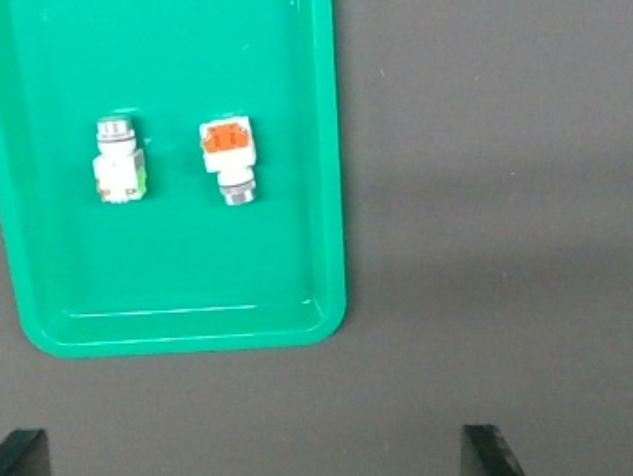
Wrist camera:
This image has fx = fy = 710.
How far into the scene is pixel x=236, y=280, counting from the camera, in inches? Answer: Roughly 23.0 in
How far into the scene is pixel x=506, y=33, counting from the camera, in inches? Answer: Roughly 20.8 in
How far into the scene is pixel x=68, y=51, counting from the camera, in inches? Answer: Roughly 20.6 in
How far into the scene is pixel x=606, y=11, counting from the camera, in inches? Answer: Roughly 20.6 in
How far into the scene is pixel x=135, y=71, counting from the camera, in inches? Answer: Roughly 20.8 in
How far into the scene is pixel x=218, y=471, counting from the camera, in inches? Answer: Roughly 25.5 in
